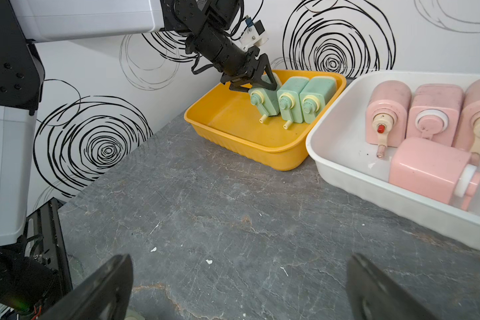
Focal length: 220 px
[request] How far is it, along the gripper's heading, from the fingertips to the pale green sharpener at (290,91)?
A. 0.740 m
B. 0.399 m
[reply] B
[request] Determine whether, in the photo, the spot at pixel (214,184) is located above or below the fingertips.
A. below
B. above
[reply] B
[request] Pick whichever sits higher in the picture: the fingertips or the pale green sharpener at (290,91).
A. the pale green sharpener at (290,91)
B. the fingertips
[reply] A
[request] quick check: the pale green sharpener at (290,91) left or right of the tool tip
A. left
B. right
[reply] B
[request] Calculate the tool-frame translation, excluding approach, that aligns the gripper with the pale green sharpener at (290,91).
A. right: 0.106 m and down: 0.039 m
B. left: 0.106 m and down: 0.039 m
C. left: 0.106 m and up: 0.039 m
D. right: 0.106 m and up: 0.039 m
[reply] A
